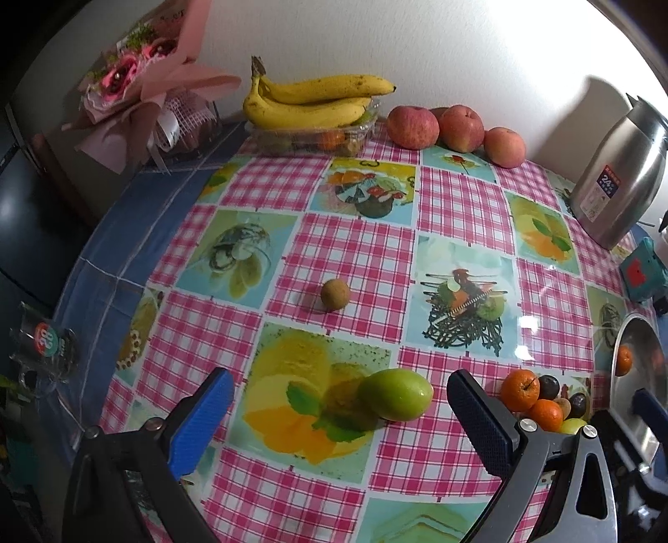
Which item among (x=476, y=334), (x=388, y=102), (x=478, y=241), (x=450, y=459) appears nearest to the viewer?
(x=450, y=459)

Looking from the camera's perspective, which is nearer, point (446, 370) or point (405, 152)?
point (446, 370)

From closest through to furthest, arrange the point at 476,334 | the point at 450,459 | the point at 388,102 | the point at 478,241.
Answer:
the point at 450,459 < the point at 476,334 < the point at 478,241 < the point at 388,102

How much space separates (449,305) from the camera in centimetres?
22.1

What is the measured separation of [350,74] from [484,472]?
537 millimetres

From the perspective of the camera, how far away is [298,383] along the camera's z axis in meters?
0.199

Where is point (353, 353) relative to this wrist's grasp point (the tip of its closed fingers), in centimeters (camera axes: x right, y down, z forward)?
(1.3, 1.4, 7.7)

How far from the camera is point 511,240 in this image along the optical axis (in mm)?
248

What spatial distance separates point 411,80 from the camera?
0.952 feet

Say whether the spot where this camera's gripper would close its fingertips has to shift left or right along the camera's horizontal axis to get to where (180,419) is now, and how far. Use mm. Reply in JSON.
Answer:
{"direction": "left", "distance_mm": 52}

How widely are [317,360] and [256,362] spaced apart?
0.174 ft

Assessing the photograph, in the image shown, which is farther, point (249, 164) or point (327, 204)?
point (249, 164)

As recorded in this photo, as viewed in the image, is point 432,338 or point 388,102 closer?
point 432,338

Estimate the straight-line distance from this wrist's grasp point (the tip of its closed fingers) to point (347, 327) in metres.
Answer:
0.088

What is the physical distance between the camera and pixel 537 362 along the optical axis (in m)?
0.188

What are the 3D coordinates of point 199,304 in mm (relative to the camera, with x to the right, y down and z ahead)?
(-142, 10, 234)

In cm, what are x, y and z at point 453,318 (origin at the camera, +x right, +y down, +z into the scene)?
(10.4, 2.2, 21.5)

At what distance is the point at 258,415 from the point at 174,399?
0.292 feet

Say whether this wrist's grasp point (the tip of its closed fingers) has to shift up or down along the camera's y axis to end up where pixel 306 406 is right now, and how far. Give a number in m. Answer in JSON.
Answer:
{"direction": "down", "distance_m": 0.055}

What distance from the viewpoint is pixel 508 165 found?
301mm

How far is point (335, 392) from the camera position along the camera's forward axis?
19.4cm

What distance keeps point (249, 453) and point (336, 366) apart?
0.106 m

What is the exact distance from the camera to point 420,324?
0.707 feet

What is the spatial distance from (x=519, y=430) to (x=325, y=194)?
0.287 metres

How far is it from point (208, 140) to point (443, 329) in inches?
19.58

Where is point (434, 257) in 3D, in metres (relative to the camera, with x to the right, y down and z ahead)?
(0.097, -0.036, 0.243)

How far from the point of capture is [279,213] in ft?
0.917
